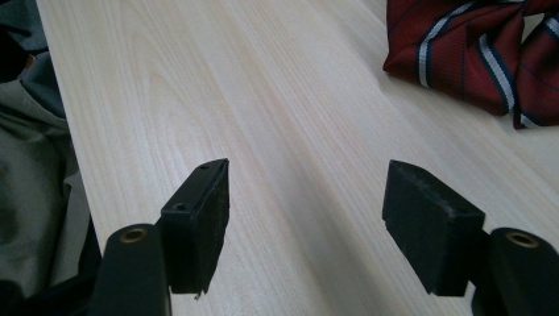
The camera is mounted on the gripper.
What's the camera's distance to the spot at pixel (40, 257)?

approximately 22.4 centimeters

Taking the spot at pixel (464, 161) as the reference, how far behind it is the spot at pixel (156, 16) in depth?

approximately 6.8 centimeters

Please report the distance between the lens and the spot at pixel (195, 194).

approximately 7.8 centimeters

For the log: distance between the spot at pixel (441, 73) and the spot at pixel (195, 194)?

approximately 13.6 centimeters

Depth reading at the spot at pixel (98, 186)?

approximately 17.9 centimeters

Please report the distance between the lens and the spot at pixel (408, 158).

approximately 15.3 centimeters

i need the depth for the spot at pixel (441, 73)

approximately 14.6 centimeters

